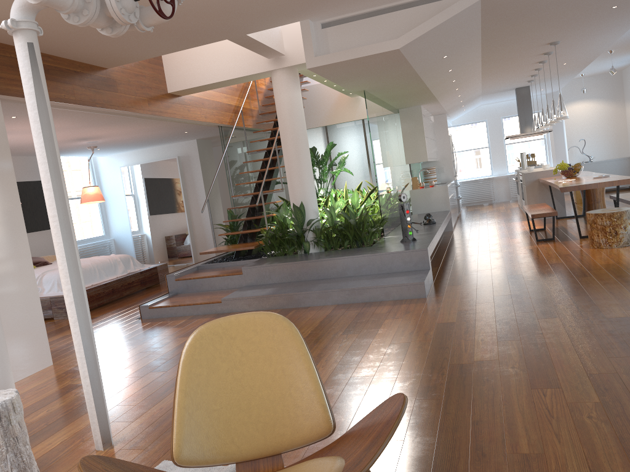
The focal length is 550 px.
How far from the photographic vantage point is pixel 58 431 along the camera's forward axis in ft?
10.3

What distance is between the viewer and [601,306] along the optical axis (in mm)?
3962

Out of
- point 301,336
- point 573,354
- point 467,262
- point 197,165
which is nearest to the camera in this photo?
point 301,336

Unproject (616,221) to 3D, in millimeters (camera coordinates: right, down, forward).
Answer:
(3300, -158, 5966)

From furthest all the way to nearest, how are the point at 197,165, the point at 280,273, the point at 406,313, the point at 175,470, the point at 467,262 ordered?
the point at 197,165 → the point at 467,262 → the point at 280,273 → the point at 406,313 → the point at 175,470

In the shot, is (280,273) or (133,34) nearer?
(133,34)

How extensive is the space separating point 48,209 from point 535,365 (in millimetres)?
2713

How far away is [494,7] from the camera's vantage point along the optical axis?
16.2ft

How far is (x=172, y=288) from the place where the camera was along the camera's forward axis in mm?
6495

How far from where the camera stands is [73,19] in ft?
8.95

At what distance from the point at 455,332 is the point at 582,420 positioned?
4.92 feet

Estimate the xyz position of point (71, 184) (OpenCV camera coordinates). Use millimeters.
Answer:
(-4677, -985, 10460)

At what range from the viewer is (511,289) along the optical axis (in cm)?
485

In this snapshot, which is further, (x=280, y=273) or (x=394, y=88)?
(x=394, y=88)

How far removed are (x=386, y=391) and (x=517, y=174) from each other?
9427 millimetres

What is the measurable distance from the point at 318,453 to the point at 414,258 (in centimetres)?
396

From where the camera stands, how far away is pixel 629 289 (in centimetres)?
432

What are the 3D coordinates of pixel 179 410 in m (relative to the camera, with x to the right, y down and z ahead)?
(-0.46, 0.60, 1.86)

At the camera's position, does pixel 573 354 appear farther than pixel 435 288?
No

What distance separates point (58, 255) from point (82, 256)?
8.10 metres

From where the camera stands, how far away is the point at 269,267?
6.09 meters

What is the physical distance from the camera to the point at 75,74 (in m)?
5.28

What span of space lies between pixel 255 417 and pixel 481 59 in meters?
6.82
